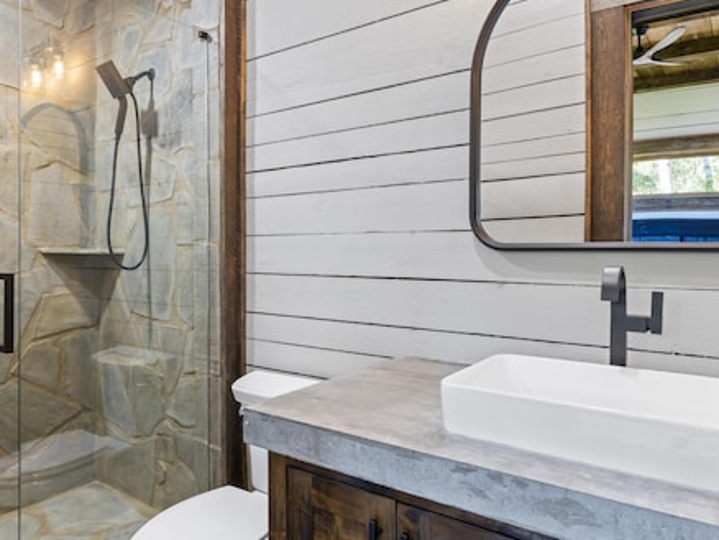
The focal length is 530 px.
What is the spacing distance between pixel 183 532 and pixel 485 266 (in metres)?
1.09

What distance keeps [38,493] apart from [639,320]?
1.99 m

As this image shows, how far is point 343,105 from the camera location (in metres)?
1.69

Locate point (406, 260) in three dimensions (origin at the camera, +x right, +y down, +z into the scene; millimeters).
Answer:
(135, -32, 1584)

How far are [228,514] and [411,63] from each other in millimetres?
1420

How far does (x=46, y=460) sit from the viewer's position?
6.16ft

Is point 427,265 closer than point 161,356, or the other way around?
point 427,265

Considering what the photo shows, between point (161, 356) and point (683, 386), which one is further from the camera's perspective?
point (161, 356)

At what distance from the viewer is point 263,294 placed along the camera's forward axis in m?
1.93

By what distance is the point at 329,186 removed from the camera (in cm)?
174

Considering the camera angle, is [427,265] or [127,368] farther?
[127,368]

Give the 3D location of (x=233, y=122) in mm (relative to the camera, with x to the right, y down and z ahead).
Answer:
(-476, -558, 1930)

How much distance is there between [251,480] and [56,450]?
78 centimetres

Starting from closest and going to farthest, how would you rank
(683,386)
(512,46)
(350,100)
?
(683,386), (512,46), (350,100)

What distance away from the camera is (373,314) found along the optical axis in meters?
1.65

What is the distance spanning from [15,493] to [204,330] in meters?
0.88

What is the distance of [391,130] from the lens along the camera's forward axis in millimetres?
1596

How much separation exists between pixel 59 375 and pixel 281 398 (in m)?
1.27

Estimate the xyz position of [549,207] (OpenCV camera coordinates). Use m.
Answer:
(0.47, -0.16, 1.36)

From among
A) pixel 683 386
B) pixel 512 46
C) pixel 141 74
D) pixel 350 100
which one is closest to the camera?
pixel 683 386

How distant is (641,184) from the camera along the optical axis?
1273 millimetres

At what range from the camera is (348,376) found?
1342mm

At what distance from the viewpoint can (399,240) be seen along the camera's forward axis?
160 centimetres
